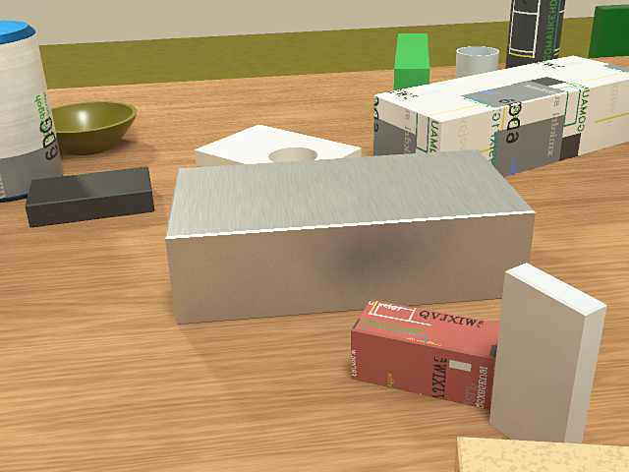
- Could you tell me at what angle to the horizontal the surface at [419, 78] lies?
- 90 degrees
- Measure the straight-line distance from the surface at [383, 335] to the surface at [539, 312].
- 3in
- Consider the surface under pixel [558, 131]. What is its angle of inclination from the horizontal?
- 90 degrees
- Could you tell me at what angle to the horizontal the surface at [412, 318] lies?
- 0 degrees
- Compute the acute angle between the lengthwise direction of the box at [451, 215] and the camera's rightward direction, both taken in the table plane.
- 6 degrees
